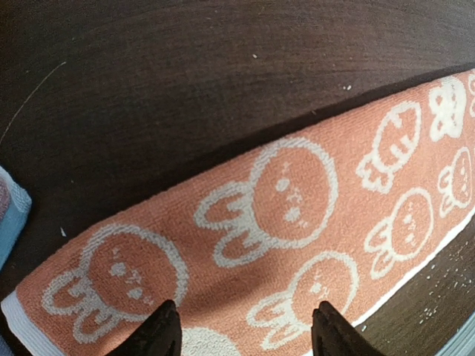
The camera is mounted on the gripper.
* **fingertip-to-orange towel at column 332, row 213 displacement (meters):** 0.04 right / 0.03 up / 0.04 forward
